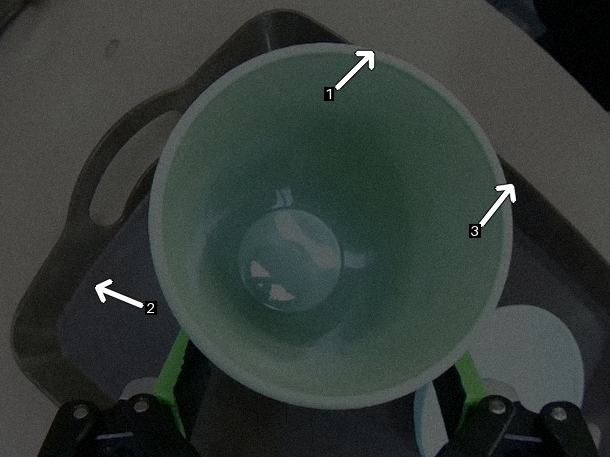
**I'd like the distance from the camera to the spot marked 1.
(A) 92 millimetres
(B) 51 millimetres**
(A) 92 millimetres

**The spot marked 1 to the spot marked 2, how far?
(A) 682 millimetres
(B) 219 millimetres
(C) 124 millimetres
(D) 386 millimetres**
(B) 219 millimetres

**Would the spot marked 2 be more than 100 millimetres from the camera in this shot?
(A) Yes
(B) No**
(A) Yes

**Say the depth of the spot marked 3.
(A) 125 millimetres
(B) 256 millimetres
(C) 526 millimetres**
(B) 256 millimetres

